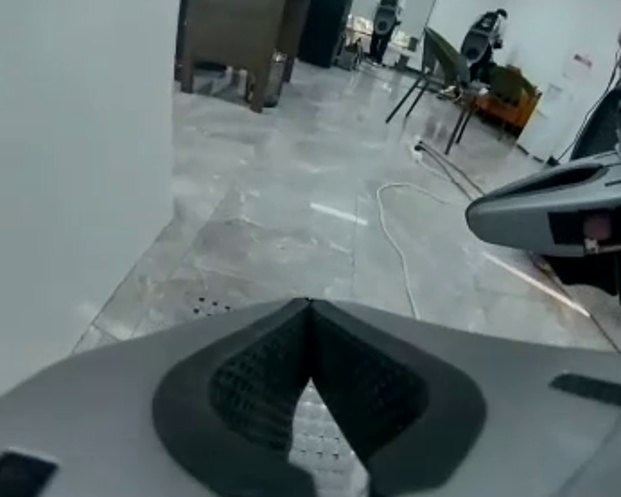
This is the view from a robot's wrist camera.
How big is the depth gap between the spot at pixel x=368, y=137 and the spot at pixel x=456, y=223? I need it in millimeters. 344 mm
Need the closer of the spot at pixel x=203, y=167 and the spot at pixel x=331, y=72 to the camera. the spot at pixel x=203, y=167
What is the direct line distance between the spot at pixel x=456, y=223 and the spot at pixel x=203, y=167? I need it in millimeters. 945 mm
